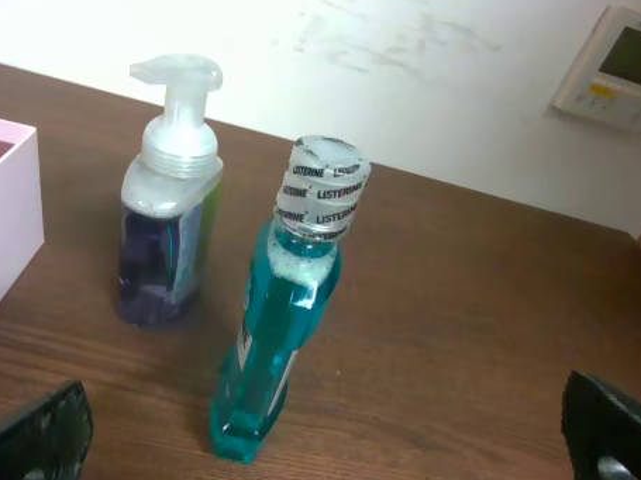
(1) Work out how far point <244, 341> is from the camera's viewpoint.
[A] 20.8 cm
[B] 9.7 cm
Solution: [A]
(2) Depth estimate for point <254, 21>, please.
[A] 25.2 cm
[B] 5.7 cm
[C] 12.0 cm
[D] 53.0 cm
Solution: [D]
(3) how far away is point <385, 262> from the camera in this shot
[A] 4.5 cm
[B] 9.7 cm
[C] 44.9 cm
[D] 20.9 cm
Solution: [C]
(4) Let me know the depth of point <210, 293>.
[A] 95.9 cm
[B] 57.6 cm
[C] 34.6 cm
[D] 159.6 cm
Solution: [C]
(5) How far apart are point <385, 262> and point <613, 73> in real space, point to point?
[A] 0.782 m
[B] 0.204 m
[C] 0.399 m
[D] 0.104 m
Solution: [C]
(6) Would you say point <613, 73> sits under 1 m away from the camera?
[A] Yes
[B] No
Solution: [A]
